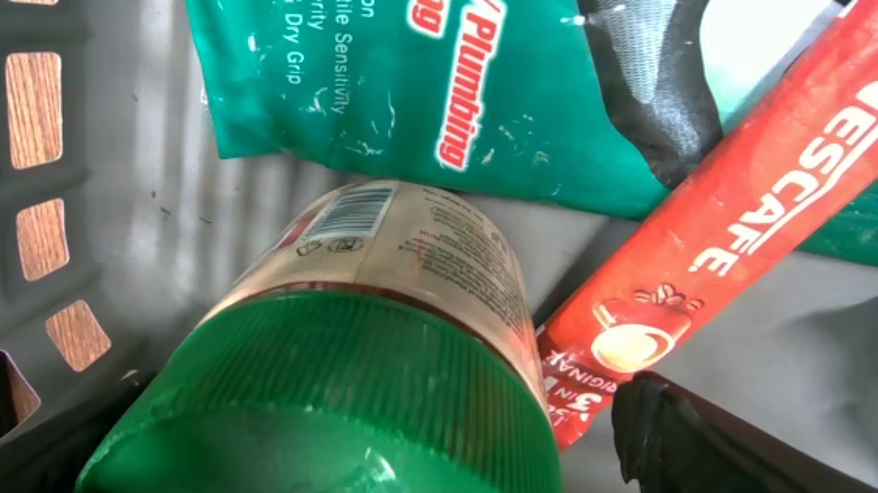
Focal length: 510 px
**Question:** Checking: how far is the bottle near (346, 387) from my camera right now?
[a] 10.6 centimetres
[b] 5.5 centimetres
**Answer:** b

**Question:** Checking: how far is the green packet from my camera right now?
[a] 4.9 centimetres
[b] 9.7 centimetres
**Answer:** b

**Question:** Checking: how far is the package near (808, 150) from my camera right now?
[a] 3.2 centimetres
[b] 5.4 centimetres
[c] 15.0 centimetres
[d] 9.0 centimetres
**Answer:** d

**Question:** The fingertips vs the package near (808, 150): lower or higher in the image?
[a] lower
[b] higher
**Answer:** a

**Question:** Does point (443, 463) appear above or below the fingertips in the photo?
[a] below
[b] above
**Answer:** a

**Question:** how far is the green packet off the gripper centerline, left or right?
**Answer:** 1.7 centimetres to the right

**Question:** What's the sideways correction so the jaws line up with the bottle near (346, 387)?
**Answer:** 0.5 centimetres to the left

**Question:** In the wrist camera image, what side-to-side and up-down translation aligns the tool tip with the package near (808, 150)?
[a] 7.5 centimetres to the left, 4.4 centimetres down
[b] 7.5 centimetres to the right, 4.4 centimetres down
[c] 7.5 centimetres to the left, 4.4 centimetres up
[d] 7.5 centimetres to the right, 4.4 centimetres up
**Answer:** d

